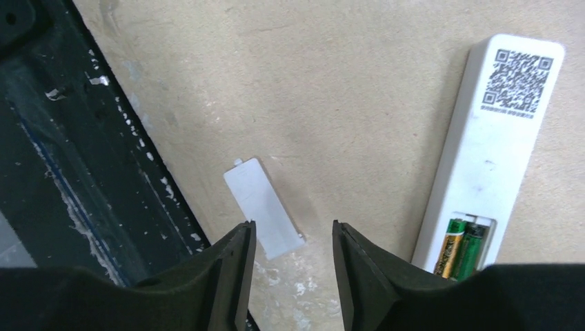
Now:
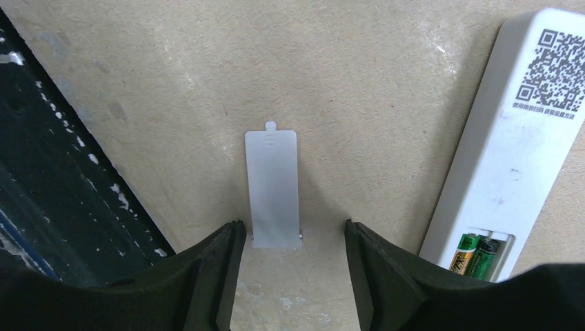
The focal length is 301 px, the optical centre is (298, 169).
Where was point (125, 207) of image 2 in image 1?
[170, 197]
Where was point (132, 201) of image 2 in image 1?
[176, 192]
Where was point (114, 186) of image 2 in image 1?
[163, 179]
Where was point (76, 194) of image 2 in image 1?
[134, 185]
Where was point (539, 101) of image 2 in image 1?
[502, 104]
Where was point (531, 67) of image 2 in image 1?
[491, 78]
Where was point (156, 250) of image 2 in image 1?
[192, 235]
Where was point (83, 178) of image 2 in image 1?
[141, 172]
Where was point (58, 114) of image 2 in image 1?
[128, 121]
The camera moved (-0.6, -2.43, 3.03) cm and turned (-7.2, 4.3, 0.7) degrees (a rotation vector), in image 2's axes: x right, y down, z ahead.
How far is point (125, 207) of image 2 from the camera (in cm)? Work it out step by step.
In image 1: (170, 197)
Lens distortion: small
Corrected for the turn = (170, 197) rotated by (7.2, -4.3, -0.7) degrees = (143, 161)
Disparity in y = 161 - 207 = -46 px
Pixels from centre = 161 - 169 = -8 px
Depth = (focal length · move down - pixels from centre · move ahead) / disparity = (301 · (-2.43) - (-8) · 3.03) / (-46) = (-731.43 - (-24.24)) / (-46) = -707.19 / (-46) = 15.4 cm
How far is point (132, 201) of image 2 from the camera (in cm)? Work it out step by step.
In image 1: (176, 192)
Lens distortion: small
Corrected for the turn = (176, 192) rotated by (7.2, -4.3, -0.7) degrees = (149, 156)
Disparity in y = 156 - 201 = -45 px
Pixels from centre = 156 - 169 = -13 px
Depth = (focal length · move down - pixels from centre · move ahead) / disparity = (301 · (-2.43) - (-13) · 3.03) / (-45) = (-731.43 - (-39.39)) / (-45) = -692.04 / (-45) = 15.4 cm
